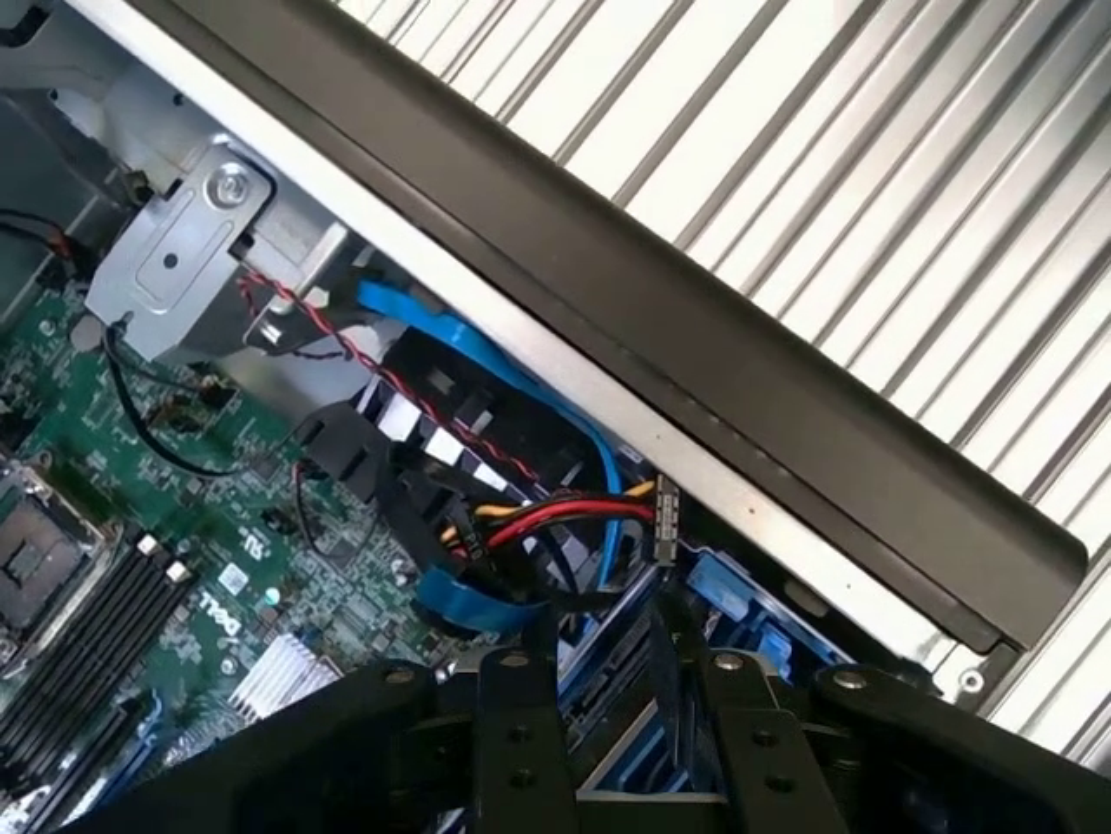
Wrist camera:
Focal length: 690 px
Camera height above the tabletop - 35.0 cm.
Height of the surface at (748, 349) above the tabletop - 17.8 cm.
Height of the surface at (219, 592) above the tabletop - 2.8 cm.
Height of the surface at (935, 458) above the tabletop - 17.5 cm.
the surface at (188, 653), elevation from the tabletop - 2.9 cm.
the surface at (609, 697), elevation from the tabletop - 16.0 cm.
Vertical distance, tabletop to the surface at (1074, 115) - 0.0 cm.
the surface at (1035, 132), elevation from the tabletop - 0.0 cm.
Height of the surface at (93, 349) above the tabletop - 3.4 cm.
